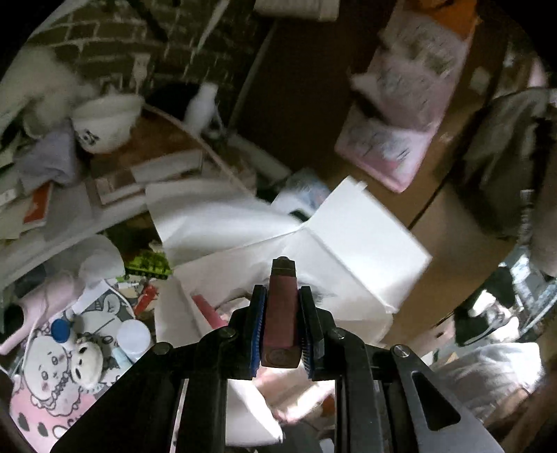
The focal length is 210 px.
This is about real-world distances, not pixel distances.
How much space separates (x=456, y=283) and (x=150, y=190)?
73.7 cm

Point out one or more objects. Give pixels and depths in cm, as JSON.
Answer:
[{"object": "pink tube", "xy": [281, 314], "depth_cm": 9.8}, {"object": "paper bag", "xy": [347, 251], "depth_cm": 22.1}]

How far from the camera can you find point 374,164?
0.41 metres

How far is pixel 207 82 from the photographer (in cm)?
48.7

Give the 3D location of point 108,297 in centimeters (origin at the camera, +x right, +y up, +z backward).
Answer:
(-23.2, -8.2, -21.6)

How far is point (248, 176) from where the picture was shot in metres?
0.41

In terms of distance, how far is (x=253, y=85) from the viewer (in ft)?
1.77

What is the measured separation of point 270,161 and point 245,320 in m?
0.54

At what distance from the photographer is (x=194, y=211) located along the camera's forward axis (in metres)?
0.21

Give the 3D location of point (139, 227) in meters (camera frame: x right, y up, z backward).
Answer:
(-0.226, 0.016, -0.297)

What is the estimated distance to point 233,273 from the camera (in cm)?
20.2

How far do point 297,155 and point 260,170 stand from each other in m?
0.11

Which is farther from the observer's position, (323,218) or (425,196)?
(425,196)

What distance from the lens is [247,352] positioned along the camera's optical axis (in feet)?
0.23

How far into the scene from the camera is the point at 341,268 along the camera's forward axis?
22.7 cm

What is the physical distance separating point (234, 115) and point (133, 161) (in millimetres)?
515

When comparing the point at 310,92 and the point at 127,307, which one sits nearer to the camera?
the point at 127,307

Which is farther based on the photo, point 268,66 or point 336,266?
point 268,66
